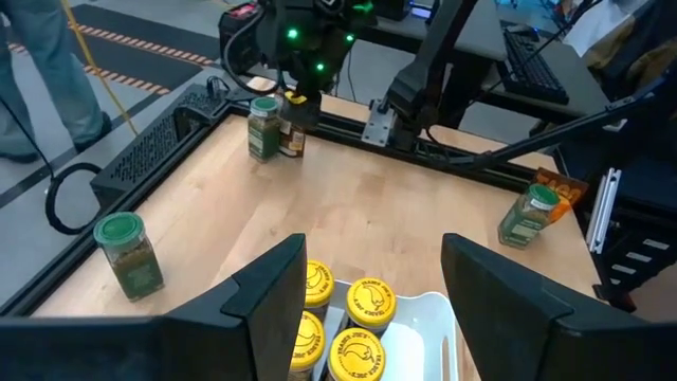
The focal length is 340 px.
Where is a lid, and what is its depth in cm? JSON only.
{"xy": [355, 352], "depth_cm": 29.1}
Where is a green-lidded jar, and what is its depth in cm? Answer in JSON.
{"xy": [121, 237], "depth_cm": 34.1}
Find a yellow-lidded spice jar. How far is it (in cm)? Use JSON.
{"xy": [309, 347], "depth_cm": 28.6}
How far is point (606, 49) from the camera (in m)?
1.300
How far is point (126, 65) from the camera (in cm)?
237.1
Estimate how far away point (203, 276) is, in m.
0.440
